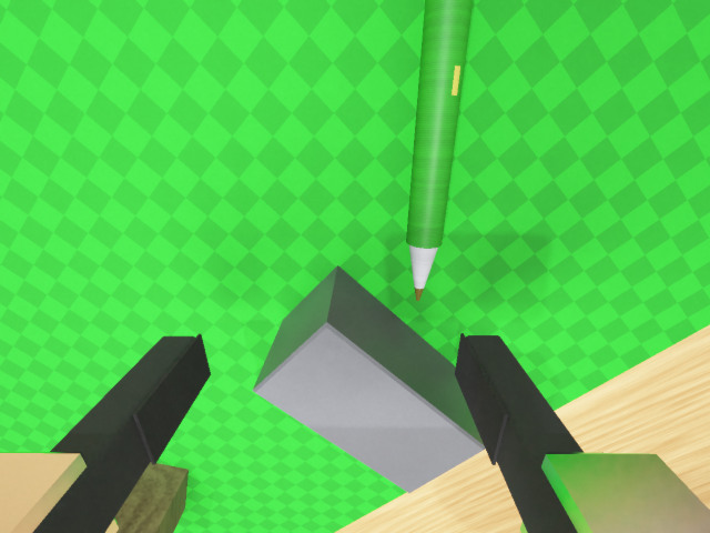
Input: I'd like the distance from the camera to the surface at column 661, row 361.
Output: Estimated at 6.4 in.
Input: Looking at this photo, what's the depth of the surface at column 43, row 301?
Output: Around 6.2 in.
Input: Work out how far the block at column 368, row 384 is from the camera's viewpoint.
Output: It's roughly 4.3 in from the lens.
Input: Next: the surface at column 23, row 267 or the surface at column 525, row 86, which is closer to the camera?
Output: Pretty sure it's the surface at column 525, row 86.
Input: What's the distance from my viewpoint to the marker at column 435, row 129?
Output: 4.2 in or so.
